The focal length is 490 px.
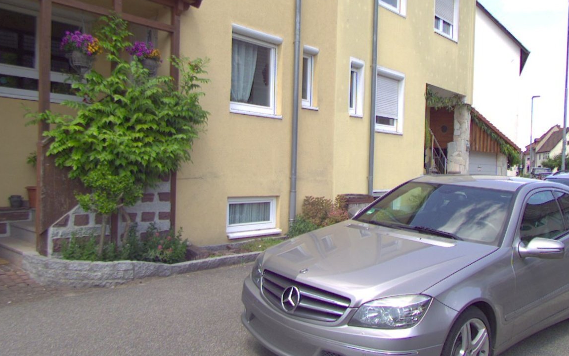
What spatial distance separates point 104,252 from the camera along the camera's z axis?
579cm

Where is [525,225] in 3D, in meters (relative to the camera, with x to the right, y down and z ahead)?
(1.92, 0.36, 3.90)

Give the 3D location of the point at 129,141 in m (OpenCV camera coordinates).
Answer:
(-1.83, -0.41, 5.81)

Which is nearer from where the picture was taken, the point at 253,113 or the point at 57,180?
the point at 57,180

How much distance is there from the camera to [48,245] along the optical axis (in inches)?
223

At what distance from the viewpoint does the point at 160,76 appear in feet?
20.8

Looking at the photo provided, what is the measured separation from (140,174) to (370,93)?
618cm

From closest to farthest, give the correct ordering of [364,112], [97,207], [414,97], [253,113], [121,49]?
[97,207], [121,49], [253,113], [364,112], [414,97]

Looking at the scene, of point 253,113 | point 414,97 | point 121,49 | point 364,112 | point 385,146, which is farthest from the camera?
point 414,97

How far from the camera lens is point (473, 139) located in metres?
15.7

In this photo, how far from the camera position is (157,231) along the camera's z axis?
19.4 ft

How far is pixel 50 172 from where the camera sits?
18.4 ft

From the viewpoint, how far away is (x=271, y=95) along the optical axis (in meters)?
8.66

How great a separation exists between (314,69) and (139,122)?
4.30m

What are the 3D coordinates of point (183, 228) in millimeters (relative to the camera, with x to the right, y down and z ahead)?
(-1484, 702, 7205)

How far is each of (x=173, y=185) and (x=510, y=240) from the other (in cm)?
437

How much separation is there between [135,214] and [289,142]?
336 cm

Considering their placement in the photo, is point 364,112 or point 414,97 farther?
point 414,97

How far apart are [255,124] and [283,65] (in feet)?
3.97

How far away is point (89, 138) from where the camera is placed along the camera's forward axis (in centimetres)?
558

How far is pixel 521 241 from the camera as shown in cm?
450

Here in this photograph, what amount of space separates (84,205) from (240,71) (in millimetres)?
3621

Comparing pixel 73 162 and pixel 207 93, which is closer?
pixel 73 162
